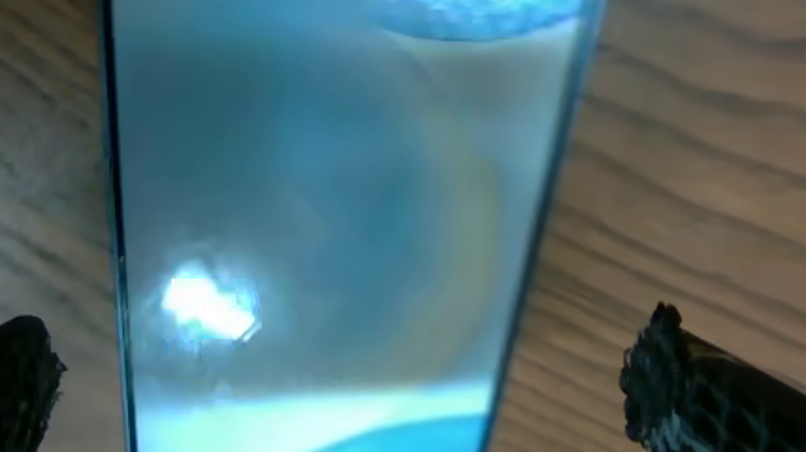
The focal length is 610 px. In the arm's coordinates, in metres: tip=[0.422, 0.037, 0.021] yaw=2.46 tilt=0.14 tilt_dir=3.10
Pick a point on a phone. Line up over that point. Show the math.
Phone: pixel (343, 155)
Spot straight below the gripper: (335, 269)
Gap right in the image ≈ 0.002 m
Gap up in the image ≈ 0.023 m
Image right, in the arm's axes = (cos(yaw), sin(yaw)) = (cos(2.46), sin(2.46)) = (-0.777, 0.630)
Image up, in the arm's axes = (-sin(yaw), cos(yaw)) = (-0.630, -0.777)
Move = gap right × image right + gap up × image up = 0.002 × (-0.777, 0.630) + 0.023 × (-0.630, -0.777) = (-0.016, -0.017) m
New position = tip + move = (0.422, 0.037) + (-0.016, -0.017) = (0.406, 0.020) m
Length of the move = √((-0.016)² + (-0.017)²) = 0.023 m
Lined up before the move (within 0.02 m)? 0.023 ≥ 0.02, so no
